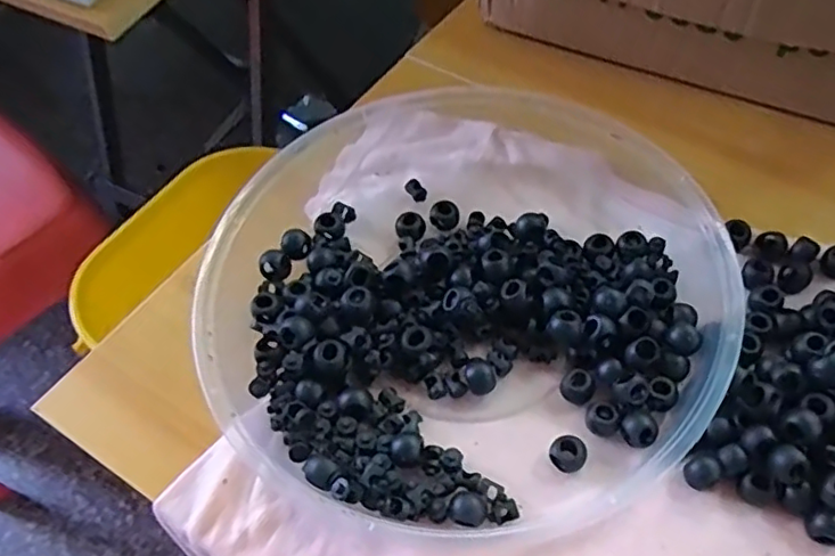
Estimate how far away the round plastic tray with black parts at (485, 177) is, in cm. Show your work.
Endpoints: (190, 315), (745, 315)
Physical size ≈ 26.5 cm
Apparent size = 745 - 190 = 555 px
Focal length ≈ 650 px
Depth = focal length * physical size / apparent size = 650 * 26.5 / 555 = 31.0 cm
